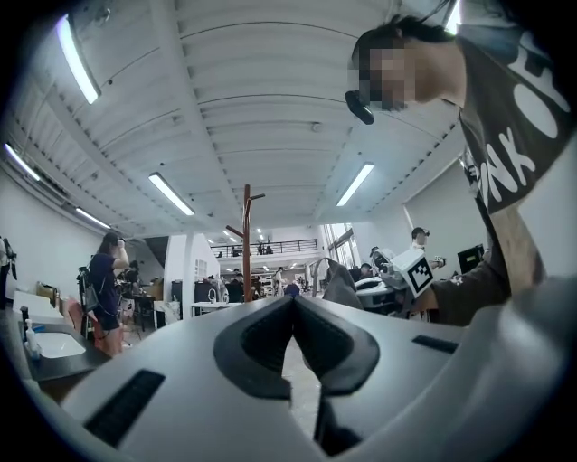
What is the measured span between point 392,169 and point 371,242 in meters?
2.546

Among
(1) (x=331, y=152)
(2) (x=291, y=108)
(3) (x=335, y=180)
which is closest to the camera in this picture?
(2) (x=291, y=108)

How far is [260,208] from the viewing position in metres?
3.235

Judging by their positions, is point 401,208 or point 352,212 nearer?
point 401,208

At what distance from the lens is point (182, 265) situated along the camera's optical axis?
3.586 meters

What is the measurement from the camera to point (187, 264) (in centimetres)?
304.3

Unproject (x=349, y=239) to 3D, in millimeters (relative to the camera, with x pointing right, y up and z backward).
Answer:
(2377, -319, -5043)

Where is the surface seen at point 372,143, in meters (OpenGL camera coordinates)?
(1.292, 1.363, -1.698)

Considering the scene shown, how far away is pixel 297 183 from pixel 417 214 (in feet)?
9.884

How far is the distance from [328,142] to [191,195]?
106.35 inches

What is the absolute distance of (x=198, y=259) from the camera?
172.73 inches

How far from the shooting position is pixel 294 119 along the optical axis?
4.489 ft

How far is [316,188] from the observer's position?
107.41 inches

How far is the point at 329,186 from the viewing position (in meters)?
2.651

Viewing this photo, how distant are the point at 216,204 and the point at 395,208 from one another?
443.0 cm

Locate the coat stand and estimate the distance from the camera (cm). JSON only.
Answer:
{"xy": [247, 238], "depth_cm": 63.3}

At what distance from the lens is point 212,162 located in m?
1.644

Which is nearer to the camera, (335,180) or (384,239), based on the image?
(335,180)
